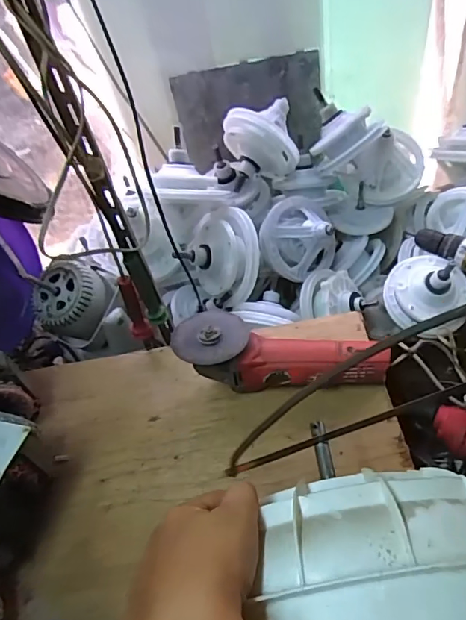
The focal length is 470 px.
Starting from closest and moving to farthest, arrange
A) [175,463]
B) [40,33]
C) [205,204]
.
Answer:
[40,33], [175,463], [205,204]

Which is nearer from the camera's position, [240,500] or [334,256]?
[240,500]

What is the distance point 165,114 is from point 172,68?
88 mm

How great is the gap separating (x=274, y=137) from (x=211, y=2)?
0.340 meters

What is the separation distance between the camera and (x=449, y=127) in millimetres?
1017

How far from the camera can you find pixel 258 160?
0.929m

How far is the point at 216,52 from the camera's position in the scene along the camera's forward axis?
3.589 feet

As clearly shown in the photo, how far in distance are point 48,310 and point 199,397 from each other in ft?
0.932

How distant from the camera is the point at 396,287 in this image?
77.4 centimetres

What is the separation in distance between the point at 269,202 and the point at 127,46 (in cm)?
39.6

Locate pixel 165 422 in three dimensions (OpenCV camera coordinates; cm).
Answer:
(-9.2, 15.9, 64.8)

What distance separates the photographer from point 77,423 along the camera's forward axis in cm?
67.4

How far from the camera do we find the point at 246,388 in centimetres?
64.7

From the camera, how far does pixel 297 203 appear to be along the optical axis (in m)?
0.879

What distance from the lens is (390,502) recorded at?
239 mm

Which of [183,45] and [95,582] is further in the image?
[183,45]

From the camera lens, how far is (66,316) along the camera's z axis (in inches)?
30.21

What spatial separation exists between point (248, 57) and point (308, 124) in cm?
25.6

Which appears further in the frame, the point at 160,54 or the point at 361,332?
the point at 160,54

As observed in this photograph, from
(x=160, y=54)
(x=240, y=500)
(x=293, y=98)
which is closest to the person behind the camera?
(x=240, y=500)

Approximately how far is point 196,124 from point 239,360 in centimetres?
57.9

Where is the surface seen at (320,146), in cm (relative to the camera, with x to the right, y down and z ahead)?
(16.0, -28.1, 87.4)

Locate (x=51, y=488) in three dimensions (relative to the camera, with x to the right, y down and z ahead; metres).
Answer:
(-0.231, 0.233, 0.607)
